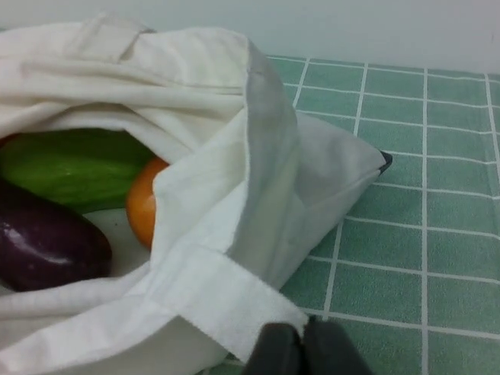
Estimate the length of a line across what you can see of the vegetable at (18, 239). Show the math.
Actual size ≈ 4.0 cm
Opposite edges: (0, 281), (38, 197)
Size in pixels = √((38 − 0)² + (281 − 197)²) = 92 px
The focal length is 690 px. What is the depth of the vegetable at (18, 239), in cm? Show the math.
Depth = focal length × actual size ÷ size in pixels = 690 × 4.0 ÷ 92 = 30.0 cm
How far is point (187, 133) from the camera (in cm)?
29.6
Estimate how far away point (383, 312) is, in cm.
33.9
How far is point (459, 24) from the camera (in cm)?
52.3
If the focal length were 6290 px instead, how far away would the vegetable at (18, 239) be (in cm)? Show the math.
Depth = focal length × actual size ÷ size in pixels = 6290 × 4.0 ÷ 92 = 273.5 cm
